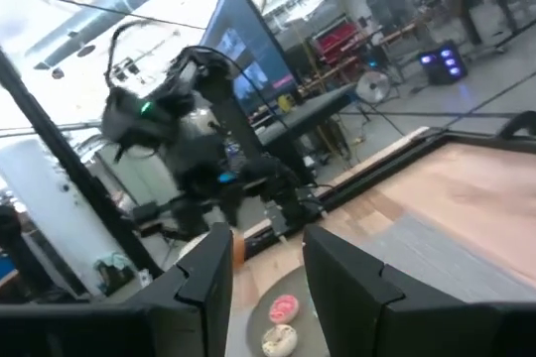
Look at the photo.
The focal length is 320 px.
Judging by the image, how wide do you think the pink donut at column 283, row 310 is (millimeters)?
Around 43 millimeters
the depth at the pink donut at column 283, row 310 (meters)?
Around 0.470 meters
